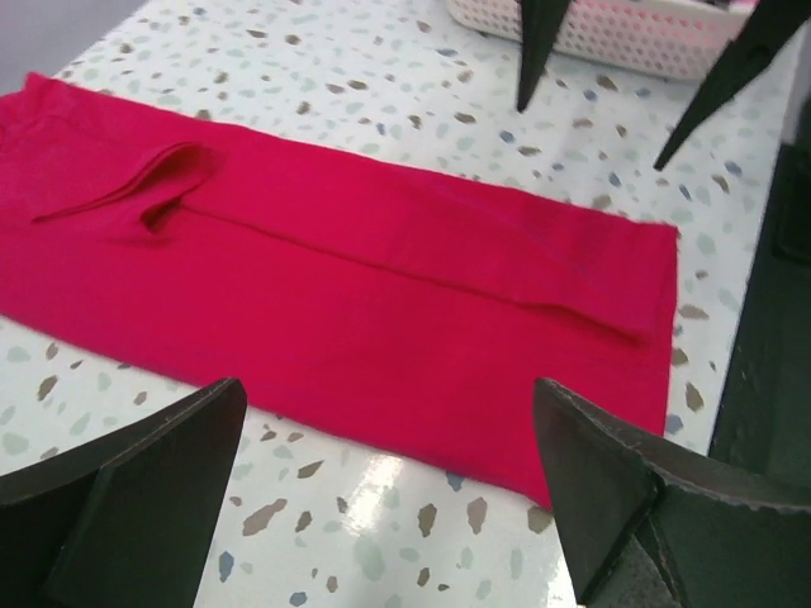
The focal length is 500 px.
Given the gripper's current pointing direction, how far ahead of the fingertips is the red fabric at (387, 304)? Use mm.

168 mm

